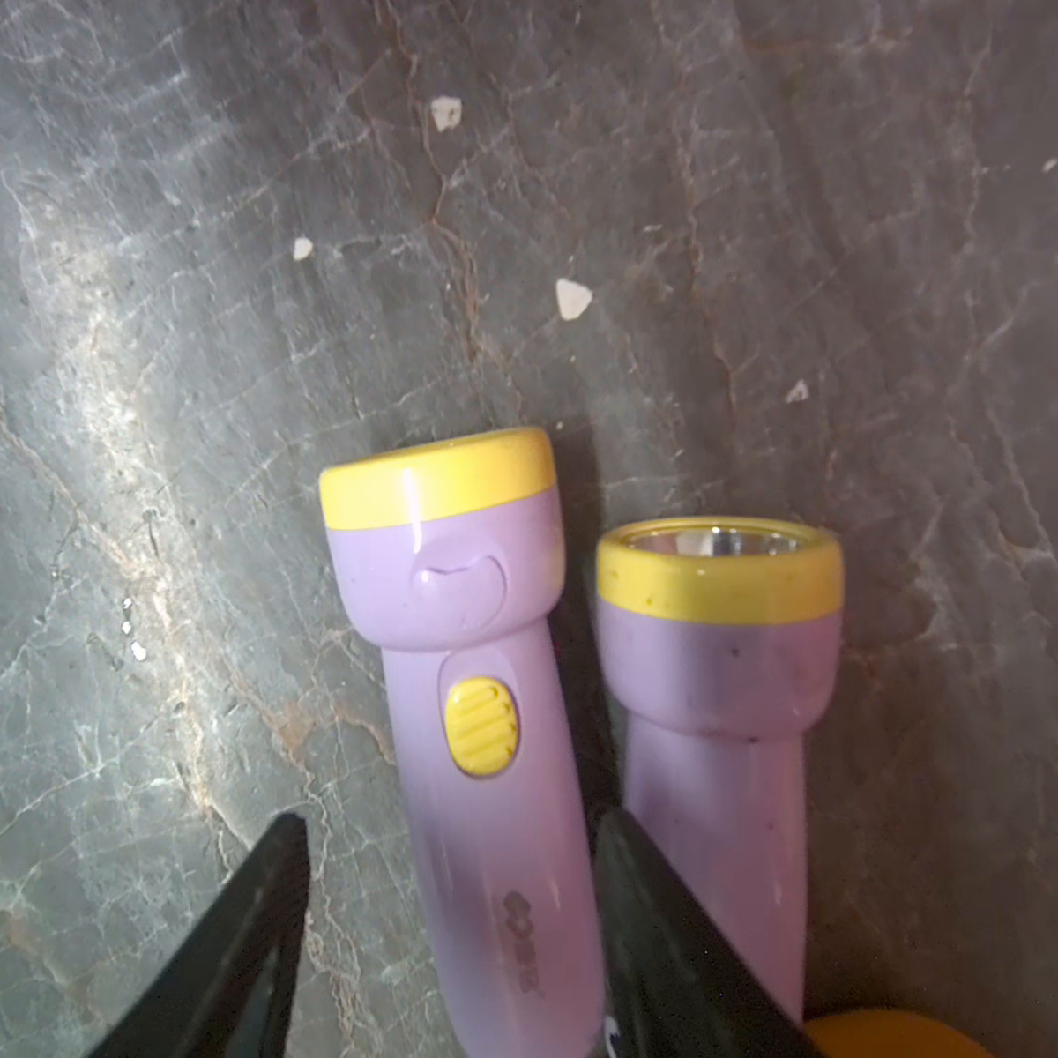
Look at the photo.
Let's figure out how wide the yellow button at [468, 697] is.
Just about 13 mm.
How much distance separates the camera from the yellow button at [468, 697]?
105 mm from the camera.
